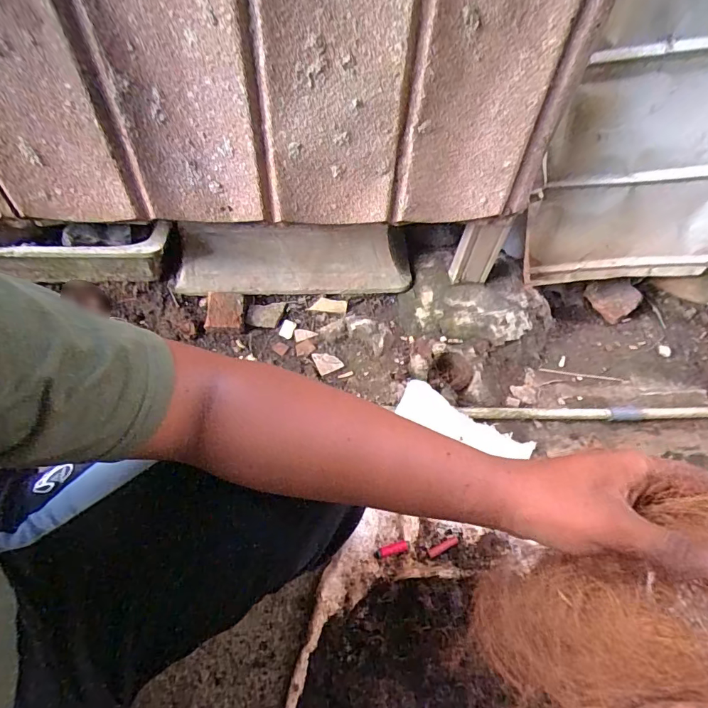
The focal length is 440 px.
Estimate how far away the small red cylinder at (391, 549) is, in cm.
73.7
